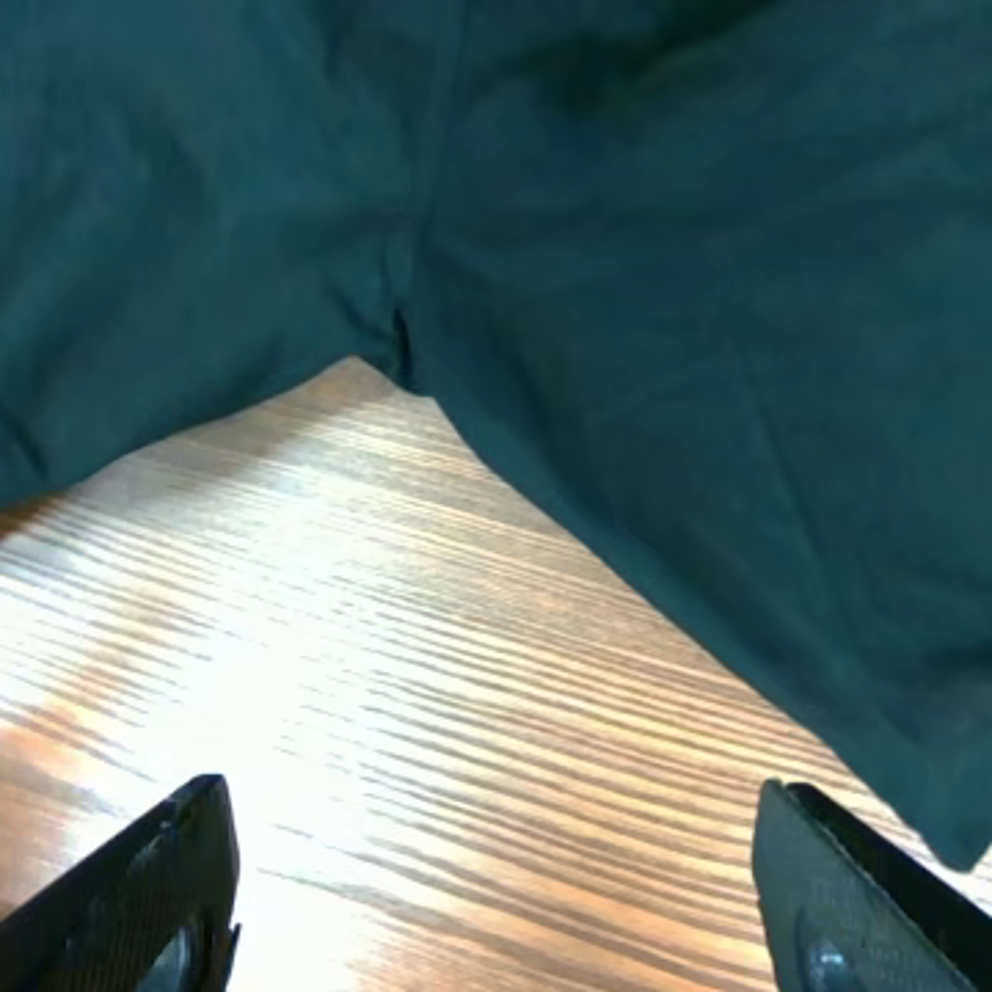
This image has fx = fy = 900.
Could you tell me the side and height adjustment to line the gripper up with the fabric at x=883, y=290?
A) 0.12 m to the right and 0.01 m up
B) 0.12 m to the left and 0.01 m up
A) 0.12 m to the right and 0.01 m up
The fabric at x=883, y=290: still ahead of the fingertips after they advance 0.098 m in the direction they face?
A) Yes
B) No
A) Yes
